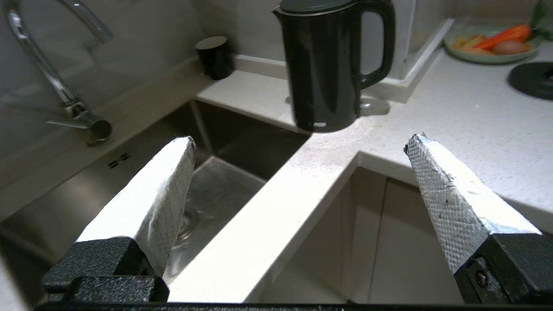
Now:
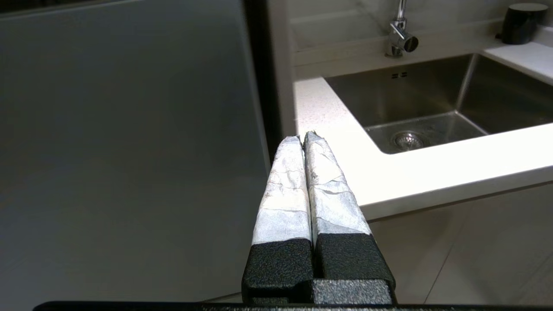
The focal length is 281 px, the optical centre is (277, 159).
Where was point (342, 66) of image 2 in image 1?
hidden
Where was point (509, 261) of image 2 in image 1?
hidden
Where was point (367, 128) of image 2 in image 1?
hidden
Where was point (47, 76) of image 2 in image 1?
out of view
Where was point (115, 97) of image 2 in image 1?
out of view
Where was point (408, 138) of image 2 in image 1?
hidden
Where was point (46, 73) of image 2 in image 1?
out of view
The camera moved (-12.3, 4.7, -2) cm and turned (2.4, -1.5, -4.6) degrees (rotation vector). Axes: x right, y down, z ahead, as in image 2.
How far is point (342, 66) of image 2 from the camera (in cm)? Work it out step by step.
Match in image 1: hidden, so can't triangulate
Estimated depth ≈ 83.9 cm
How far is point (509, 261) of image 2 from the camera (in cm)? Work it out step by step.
Match in image 1: hidden, so can't triangulate
Estimated depth ≈ 68.2 cm
